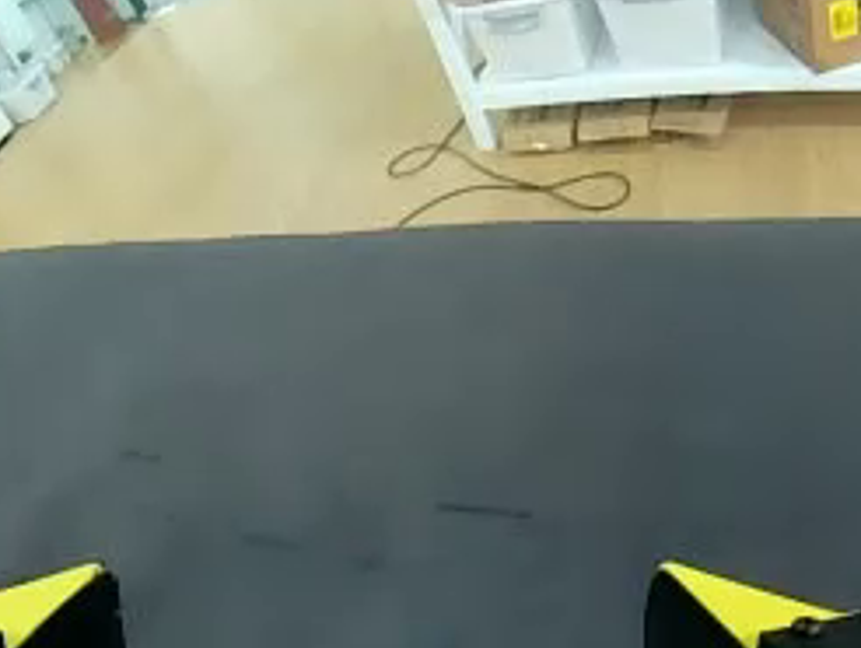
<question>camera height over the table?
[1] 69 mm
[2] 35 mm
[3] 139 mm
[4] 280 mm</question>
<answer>[4]</answer>
